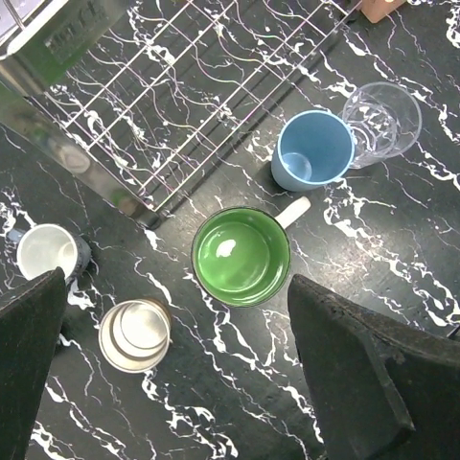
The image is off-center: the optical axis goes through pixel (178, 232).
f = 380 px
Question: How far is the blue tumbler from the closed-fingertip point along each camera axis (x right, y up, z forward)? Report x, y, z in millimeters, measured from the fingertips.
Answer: (165, 119, 300)

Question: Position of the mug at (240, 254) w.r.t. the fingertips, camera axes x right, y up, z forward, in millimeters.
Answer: (74, -7, 293)

